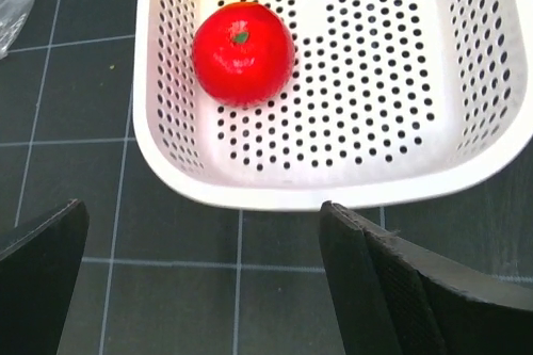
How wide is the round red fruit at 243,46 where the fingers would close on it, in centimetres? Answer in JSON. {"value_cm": 7.3}
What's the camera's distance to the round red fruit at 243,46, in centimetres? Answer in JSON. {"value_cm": 28.7}
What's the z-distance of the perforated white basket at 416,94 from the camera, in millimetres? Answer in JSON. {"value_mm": 310}
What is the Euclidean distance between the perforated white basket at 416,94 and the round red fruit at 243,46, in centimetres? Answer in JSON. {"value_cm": 13.6}
